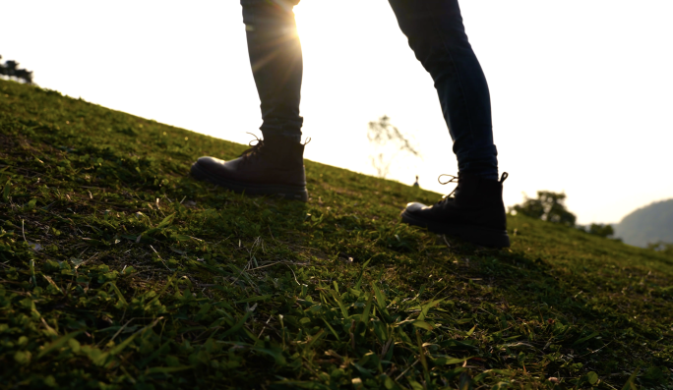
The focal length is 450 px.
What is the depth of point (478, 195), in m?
0.997
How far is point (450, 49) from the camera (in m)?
0.935
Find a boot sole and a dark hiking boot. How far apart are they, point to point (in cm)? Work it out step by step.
Boot sole: pixel (252, 186), depth ~ 107.2 cm
Dark hiking boot: pixel (260, 169), depth ~ 107.3 cm
Difference in the image plane ~ 4.4 cm
Depth difference = 107.3 - 107.2 = 0.1 cm
Straight-line distance = sqrt(difference in the image plane**2 + depth difference**2) = sqrt(4.4**2 + 0.1**2) = 4.4 cm
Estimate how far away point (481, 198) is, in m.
0.999
